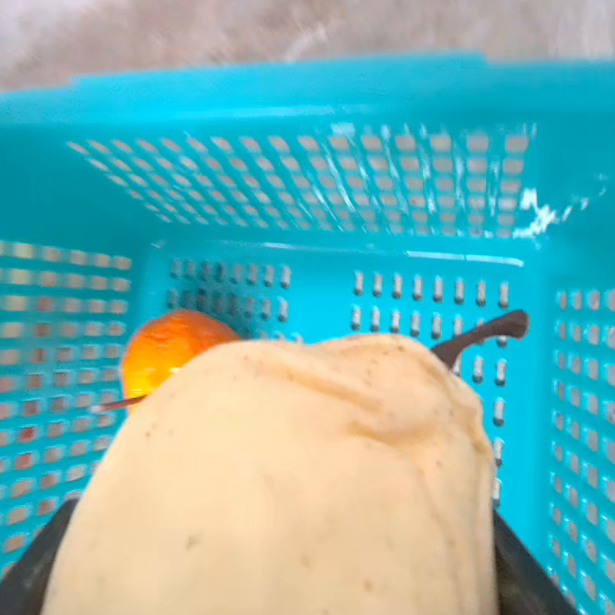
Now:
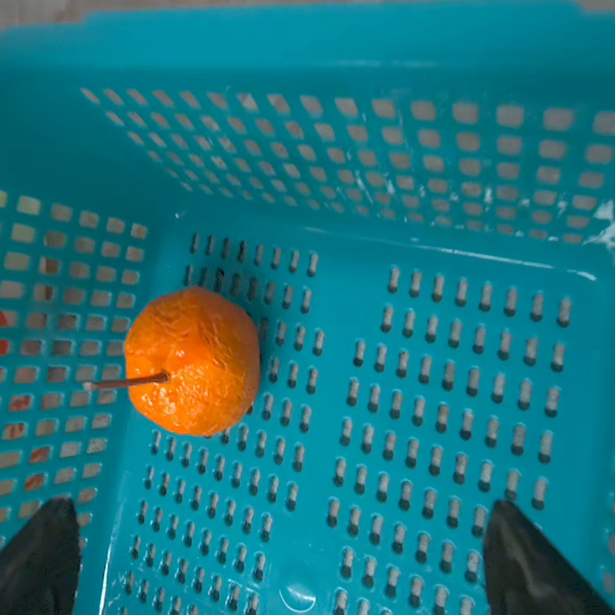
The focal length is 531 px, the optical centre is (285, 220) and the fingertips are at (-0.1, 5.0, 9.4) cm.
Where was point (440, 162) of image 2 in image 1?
[388, 181]
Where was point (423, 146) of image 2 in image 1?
[373, 169]
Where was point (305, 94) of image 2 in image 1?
[271, 134]
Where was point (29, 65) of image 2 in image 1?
[20, 125]
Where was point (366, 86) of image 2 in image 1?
[321, 125]
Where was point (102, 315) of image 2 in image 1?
[95, 344]
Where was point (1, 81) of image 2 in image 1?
out of view
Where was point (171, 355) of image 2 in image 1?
[168, 372]
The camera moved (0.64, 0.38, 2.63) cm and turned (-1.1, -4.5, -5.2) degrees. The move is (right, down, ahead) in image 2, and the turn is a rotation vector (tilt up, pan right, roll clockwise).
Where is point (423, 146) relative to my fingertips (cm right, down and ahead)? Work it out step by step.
In image 1: (373, 169)
Lens distortion: small
Corrected for the turn = (373, 169) rotated by (1.1, 4.5, 5.2) degrees = (422, 168)
Shift in y = 168 - 146 = 22 px
Pixels from centre = 168 - 220 = -52 px
Depth = (focal length · move down - pixels from centre · move ahead) / shift = (531 · 0.38 - (-52) · 2.63) / 22 = (201.78 - (-136.76)) / 22 = 338.54 / 22 = 15.4 cm
Right of the camera = (x - centre x) · depth / focal length = (423 - 285) · 15.4 / 531 = 4.0 cm
Down from the camera = (y - centre y) · depth / focal length = (146 - 220) · 15.4 / 531 = -2.1 cm
From the fingertips = (right, down, depth) - fingertips = (4.0, -2.1, 15.4) - (-0.1, 5.0, 9.4) = (4.1, -7.1, 6.0) cm
Between the fingers? no
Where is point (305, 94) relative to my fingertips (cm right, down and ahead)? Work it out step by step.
In image 1: (271, 134)
Lens distortion: small
Corrected for the turn = (271, 134) rotated by (1.1, 4.5, 5.2) degrees = (321, 124)
Shift in y = 124 - 94 = 30 px
Pixels from centre = 124 - 220 = -96 px
Depth = (focal length · move down - pixels from centre · move ahead) / shift = (531 · 0.38 - (-96) · 2.63) / 30 = (201.78 - (-252.48)) / 30 = 454.26 / 30 = 15.1 cm
Right of the camera ≈ 0.6 cm
Down from the camera ≈ -3.4 cm
From the fingertips = (right, down, depth) - fingertips = (0.6, -3.4, 15.1) - (-0.1, 5.0, 9.4) = (0.7, -8.4, 5.7) cm
Between the fingers? no
